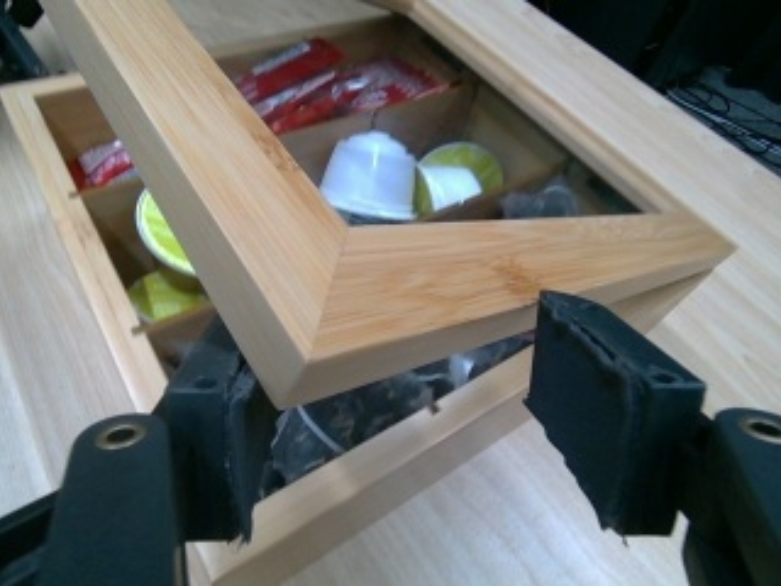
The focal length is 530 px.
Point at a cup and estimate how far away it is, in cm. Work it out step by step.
Pixel: (367, 189)
Endpoints: (323, 175), (413, 175)
Apparent span = 413 - 323 = 90 px
Physical span ≈ 4.2 cm
Depth = focal length × physical span / apparent span = 530 × 4.2 / 90 = 24.7 cm
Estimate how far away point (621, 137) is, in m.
0.41
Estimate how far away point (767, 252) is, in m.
0.35
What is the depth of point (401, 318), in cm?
8.7
